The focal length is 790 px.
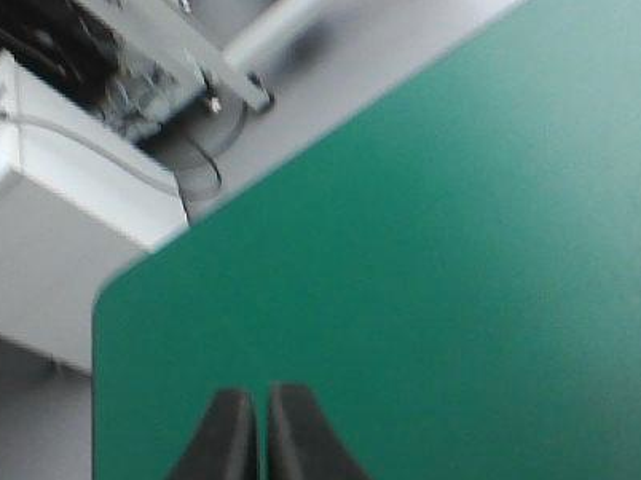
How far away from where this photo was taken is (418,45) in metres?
1.497

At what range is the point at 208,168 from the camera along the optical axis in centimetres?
169.2

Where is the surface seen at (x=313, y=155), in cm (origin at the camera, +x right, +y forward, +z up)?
(-0.6, 59.0, 6.3)

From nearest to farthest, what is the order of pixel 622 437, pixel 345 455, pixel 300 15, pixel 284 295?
pixel 345 455, pixel 622 437, pixel 284 295, pixel 300 15

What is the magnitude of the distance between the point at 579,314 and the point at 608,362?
0.029 m

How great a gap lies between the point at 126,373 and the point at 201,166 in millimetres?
1143

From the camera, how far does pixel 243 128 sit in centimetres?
168.7

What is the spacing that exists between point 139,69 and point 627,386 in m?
1.437

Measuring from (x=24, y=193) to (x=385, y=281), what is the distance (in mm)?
853

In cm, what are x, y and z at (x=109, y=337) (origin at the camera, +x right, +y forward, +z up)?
(-17.3, 63.6, -8.0)

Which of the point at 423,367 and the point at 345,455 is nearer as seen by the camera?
the point at 345,455

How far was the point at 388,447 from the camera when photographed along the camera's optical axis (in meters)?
0.442

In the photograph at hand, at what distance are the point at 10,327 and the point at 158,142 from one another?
24.34 inches

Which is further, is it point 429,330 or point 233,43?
point 233,43

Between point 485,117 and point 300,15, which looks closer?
point 485,117

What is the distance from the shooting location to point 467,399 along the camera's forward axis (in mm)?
429

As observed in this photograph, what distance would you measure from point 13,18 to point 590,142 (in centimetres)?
135.2

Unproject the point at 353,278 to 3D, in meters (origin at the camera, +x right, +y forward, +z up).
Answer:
(0.021, 0.513, -0.025)

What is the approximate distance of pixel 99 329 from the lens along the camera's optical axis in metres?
0.647

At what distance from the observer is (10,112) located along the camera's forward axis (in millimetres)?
1256

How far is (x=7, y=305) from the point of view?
135.3 cm

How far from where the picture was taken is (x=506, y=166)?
0.486m

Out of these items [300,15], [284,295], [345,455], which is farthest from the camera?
[300,15]
